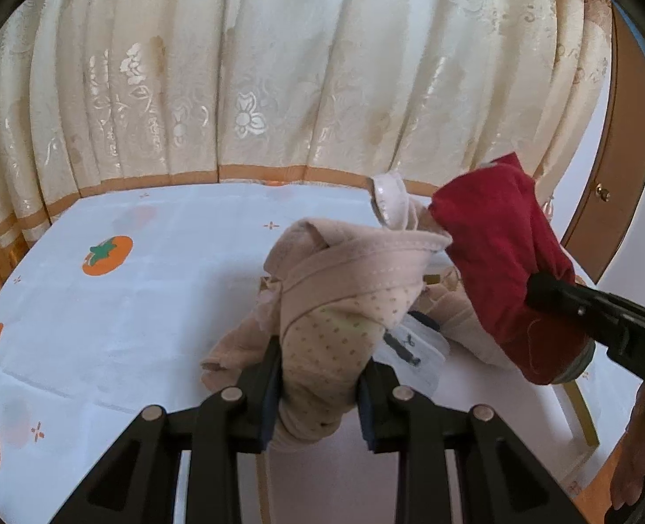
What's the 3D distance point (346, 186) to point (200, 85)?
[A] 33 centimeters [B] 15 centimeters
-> [A]
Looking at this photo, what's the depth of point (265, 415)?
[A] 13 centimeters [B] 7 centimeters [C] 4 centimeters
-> [B]
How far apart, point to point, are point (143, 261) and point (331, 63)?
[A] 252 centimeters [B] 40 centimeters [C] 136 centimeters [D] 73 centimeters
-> [B]
